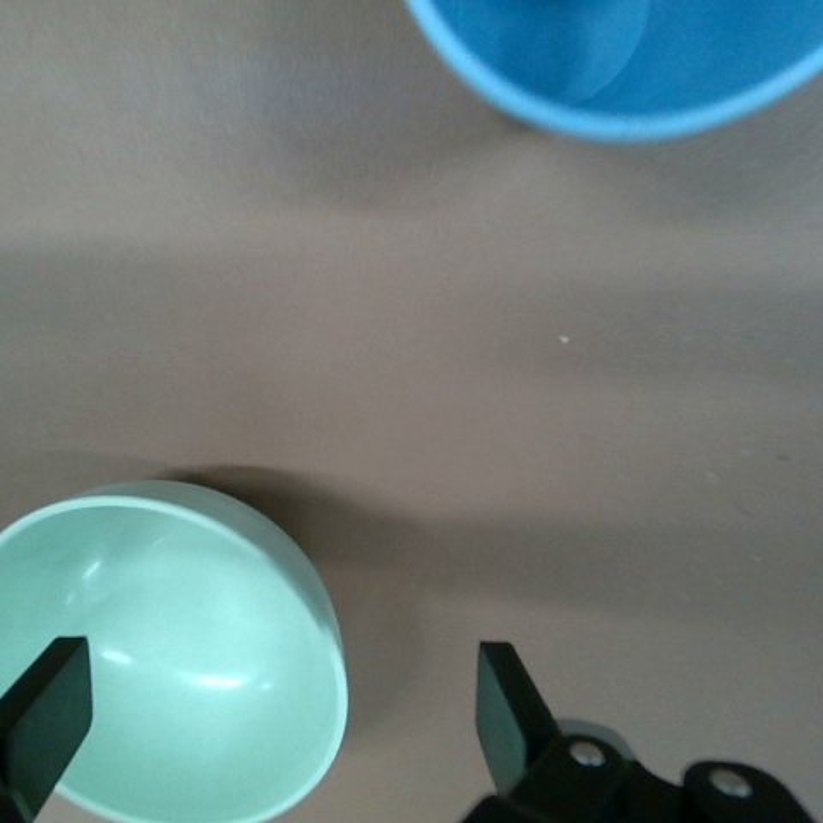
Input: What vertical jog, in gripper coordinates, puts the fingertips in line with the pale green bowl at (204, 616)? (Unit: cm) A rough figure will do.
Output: The gripper should go 4 cm down.
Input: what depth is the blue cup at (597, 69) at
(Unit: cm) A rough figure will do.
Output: Roughly 19 cm from the viewpoint.
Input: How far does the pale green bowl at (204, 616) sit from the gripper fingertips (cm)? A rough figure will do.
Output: The gap is 12 cm.
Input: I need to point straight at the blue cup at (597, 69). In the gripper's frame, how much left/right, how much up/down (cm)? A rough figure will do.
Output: Go 9 cm right and 16 cm up.
